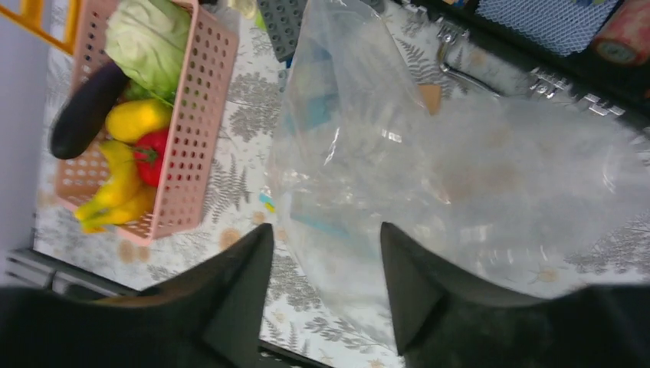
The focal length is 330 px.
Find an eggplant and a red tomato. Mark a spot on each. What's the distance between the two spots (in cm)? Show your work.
Eggplant: at (91, 103), depth ≈ 43.4 cm
Red tomato: at (152, 143), depth ≈ 41.2 cm
Difference across the image ≈ 11.0 cm
Depth difference = 43.4 - 41.2 = 2.2 cm
Total distance = √(difference across the image² + depth difference²) = √(11.0² + 2.2²) = 11.2 cm
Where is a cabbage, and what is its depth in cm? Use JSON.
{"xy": [147, 30], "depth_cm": 33.3}
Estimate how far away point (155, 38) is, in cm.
33.9
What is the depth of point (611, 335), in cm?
3.2
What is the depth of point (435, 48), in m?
0.339
